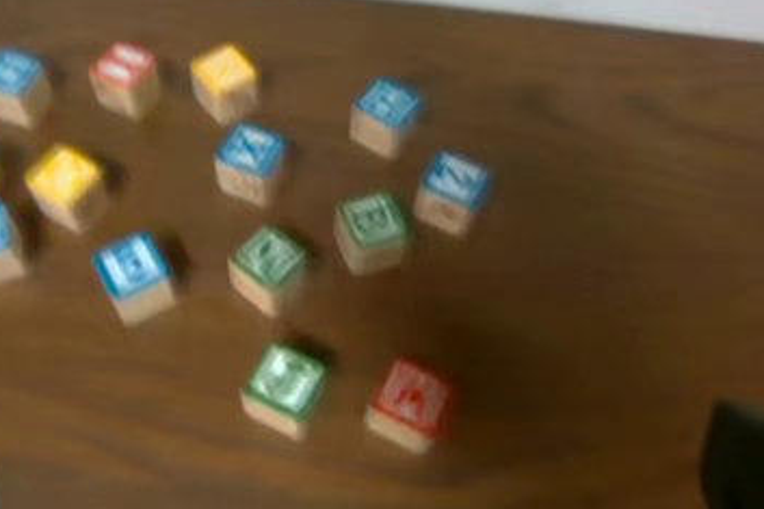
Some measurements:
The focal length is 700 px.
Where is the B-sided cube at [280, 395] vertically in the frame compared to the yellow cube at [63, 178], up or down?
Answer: down
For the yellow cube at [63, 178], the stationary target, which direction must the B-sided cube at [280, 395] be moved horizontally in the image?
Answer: left
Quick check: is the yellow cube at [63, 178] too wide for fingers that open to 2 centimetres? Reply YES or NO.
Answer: YES
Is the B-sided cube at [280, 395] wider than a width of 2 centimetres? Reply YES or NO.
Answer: YES
